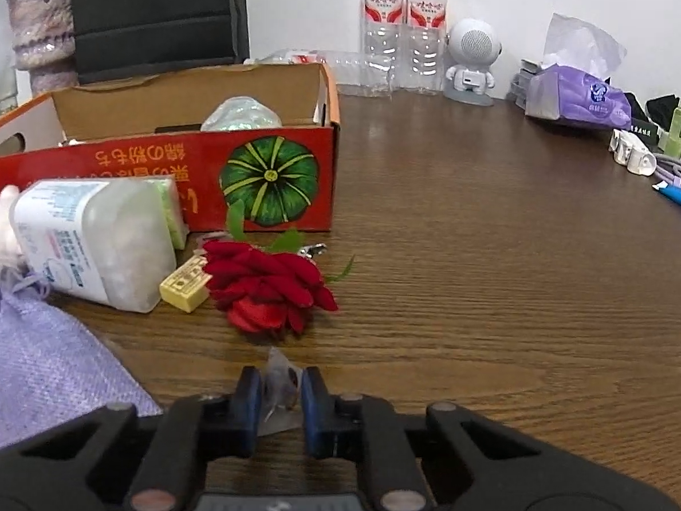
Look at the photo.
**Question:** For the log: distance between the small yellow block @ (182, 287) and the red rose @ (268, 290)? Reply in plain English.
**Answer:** I'd say 6.2 centimetres.

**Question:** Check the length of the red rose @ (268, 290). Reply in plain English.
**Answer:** Somewhere around 5.7 centimetres.

